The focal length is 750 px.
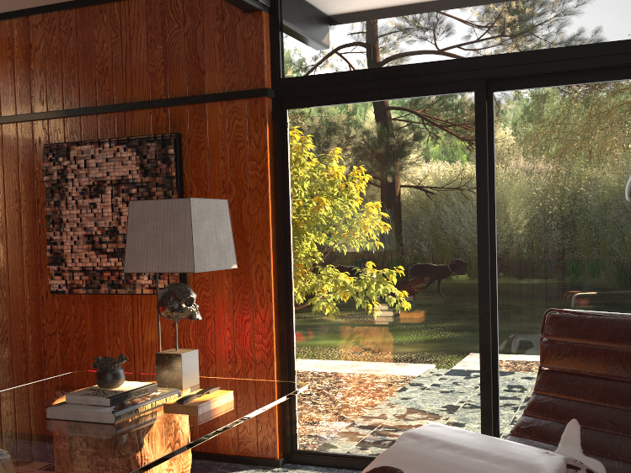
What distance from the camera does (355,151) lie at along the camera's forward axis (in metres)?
3.78

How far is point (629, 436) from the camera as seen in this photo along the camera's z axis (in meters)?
2.57

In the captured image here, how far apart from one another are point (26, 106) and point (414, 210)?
2.44 m

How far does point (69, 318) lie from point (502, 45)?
2847 mm

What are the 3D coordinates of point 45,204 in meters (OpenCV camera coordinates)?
(-1.55, -0.18, 4.38)

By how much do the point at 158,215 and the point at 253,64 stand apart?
1.39 metres

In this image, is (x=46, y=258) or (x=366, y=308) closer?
(x=366, y=308)

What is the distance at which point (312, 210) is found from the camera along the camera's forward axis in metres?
3.88

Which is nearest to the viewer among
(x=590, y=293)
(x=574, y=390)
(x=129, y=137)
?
(x=574, y=390)

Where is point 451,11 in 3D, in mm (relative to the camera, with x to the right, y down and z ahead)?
(645, -1070, 3573)

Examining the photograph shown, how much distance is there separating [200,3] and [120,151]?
90 cm

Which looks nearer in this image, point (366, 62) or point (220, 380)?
point (220, 380)

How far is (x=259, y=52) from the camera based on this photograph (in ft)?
12.8

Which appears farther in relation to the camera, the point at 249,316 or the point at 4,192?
the point at 4,192

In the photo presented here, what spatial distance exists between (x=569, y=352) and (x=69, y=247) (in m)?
2.82

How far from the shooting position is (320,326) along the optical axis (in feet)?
12.7

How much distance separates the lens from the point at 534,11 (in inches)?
135

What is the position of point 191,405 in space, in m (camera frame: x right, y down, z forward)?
(-0.41, 0.56, 2.46)

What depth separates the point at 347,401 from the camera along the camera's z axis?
3818 millimetres

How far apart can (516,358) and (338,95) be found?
5.15 feet

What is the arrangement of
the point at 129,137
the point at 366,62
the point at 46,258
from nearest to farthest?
the point at 366,62 < the point at 129,137 < the point at 46,258

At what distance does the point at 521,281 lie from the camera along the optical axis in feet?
11.5

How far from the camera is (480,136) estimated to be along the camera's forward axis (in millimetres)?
3521
